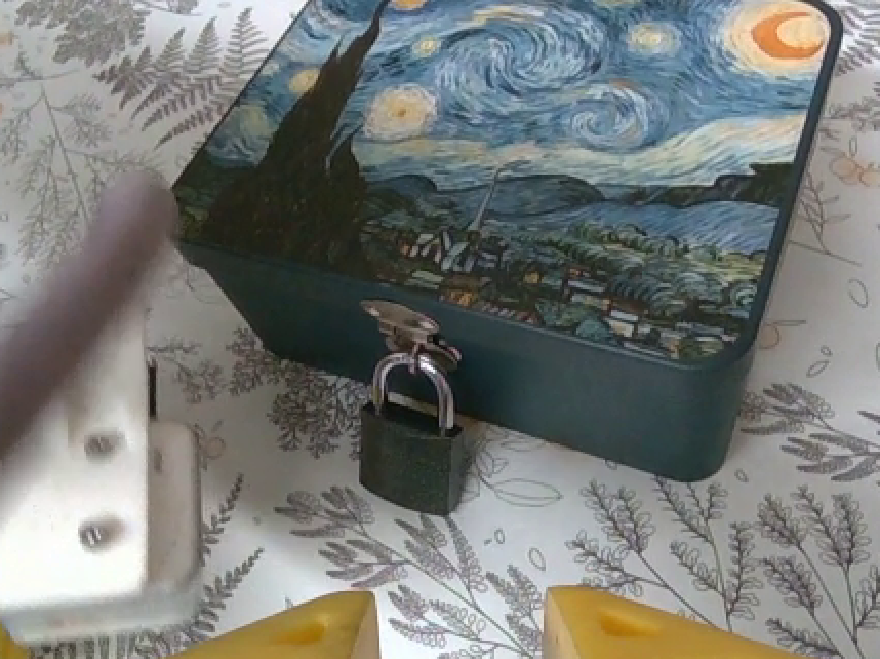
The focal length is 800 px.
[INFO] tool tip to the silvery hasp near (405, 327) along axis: 4.9 inches.
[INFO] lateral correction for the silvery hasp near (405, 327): Left.
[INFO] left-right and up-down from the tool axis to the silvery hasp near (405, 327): Left 0.5 inches, then down 0.8 inches.
